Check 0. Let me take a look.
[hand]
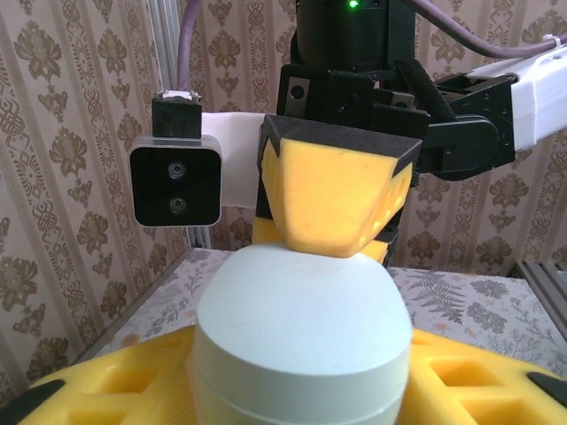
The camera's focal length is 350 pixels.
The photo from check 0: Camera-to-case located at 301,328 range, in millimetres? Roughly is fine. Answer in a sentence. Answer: Judging by eye, the case located at 301,328 is 56 millimetres from the camera.
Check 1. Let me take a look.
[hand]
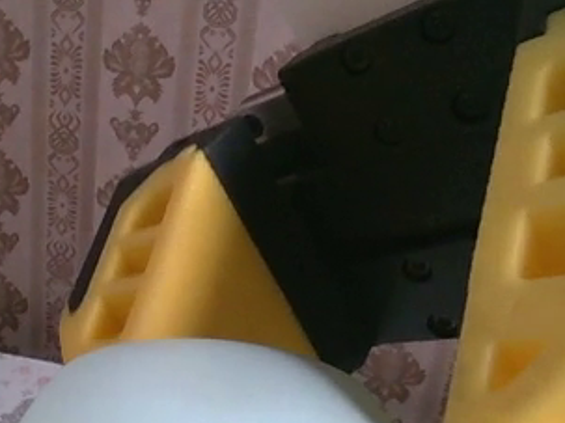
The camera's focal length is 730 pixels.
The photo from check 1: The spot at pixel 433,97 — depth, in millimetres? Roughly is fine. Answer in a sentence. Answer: The estimated depth of the spot at pixel 433,97 from the camera is 135 millimetres.
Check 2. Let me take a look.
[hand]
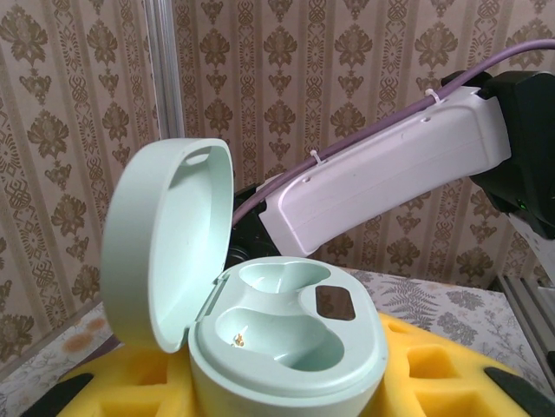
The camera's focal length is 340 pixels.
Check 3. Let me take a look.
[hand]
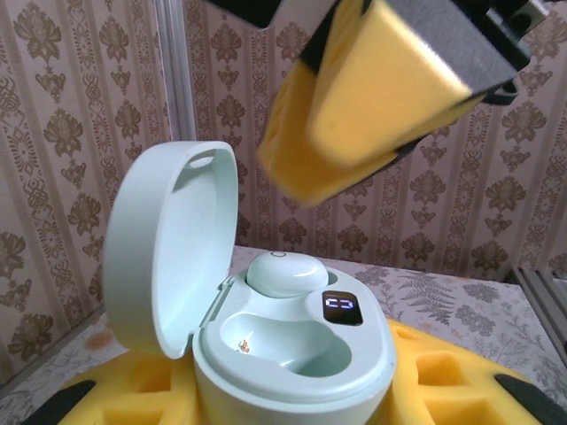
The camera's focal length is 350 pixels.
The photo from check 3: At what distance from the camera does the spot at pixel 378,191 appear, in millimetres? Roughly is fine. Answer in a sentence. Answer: The estimated depth of the spot at pixel 378,191 from the camera is 721 millimetres.
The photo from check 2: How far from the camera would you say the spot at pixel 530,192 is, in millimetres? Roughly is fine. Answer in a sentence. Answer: Measured from the camera, the spot at pixel 530,192 is 233 millimetres away.
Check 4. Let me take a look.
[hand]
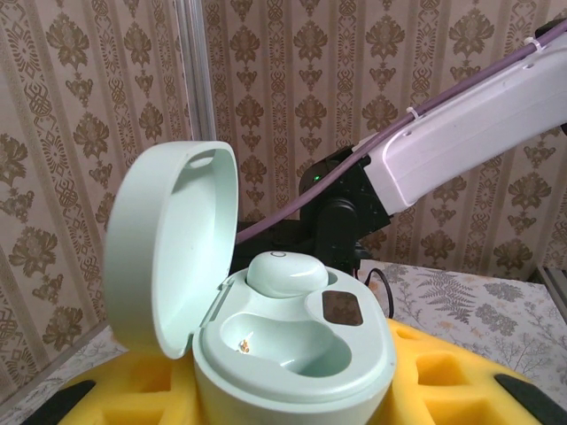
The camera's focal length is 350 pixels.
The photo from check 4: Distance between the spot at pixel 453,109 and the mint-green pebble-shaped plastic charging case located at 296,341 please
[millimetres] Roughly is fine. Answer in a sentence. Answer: From the spot at pixel 453,109 to the mint-green pebble-shaped plastic charging case located at 296,341 it is 242 millimetres.
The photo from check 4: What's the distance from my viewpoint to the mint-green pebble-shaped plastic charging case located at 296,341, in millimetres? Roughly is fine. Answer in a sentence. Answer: The image puts the mint-green pebble-shaped plastic charging case located at 296,341 at a depth of 74 millimetres.
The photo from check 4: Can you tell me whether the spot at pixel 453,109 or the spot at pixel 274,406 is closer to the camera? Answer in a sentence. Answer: Looking at the spot at pixel 453,109 and the spot at pixel 274,406, what sits nearer the lens is the spot at pixel 274,406.
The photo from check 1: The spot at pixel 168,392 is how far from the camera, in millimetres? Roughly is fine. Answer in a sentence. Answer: The spot at pixel 168,392 appears at a camera distance of 69 millimetres.
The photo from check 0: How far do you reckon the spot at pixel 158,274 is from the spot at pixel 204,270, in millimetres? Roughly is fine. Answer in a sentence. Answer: Going straight from the spot at pixel 158,274 to the spot at pixel 204,270 covers 106 millimetres.
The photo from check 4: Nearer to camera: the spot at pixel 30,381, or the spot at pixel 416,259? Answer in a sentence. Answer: The spot at pixel 30,381 and the spot at pixel 416,259 differ in depth, and the closer of them is the spot at pixel 30,381.
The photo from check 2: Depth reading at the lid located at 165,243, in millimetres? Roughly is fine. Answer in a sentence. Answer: Looking through the camera, the lid located at 165,243 is about 74 millimetres away.
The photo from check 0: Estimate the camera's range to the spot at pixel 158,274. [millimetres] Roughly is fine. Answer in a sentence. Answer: The distance from the camera to the spot at pixel 158,274 is 751 millimetres.
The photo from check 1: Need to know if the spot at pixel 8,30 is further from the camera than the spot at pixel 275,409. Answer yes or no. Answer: yes
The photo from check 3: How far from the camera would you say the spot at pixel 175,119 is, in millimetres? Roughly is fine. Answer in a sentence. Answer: Measured from the camera, the spot at pixel 175,119 is 766 millimetres away.
